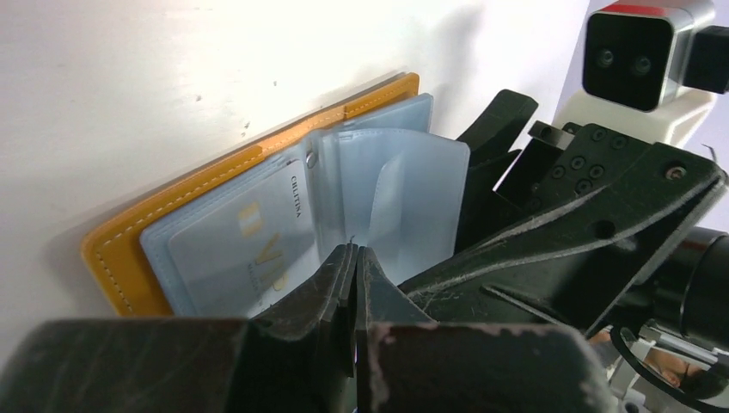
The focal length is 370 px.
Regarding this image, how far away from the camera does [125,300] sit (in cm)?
10.1

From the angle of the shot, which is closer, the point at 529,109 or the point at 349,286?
the point at 349,286

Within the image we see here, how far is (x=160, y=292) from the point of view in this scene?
10.9 cm

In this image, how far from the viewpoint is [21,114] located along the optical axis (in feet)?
0.24

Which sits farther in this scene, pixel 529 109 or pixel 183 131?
pixel 529 109

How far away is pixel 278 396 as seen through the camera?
4.5 centimetres

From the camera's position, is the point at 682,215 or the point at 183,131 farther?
the point at 682,215

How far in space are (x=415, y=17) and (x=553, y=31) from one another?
34.3 cm

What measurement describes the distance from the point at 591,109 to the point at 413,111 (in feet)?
0.31

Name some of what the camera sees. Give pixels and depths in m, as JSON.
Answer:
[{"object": "pale credit card", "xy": [249, 245], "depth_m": 0.129}]

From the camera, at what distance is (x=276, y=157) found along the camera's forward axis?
132 mm

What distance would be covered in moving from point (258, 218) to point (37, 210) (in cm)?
6.0

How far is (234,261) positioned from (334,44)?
8.7 centimetres

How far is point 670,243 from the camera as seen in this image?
140 mm

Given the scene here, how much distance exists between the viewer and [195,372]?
0.099 ft

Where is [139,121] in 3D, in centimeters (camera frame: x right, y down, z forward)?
(-5.7, -2.2, 9.2)

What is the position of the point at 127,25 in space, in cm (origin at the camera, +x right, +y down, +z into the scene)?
(-5.5, -4.2, 8.3)

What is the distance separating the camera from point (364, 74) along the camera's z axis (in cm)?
16.3
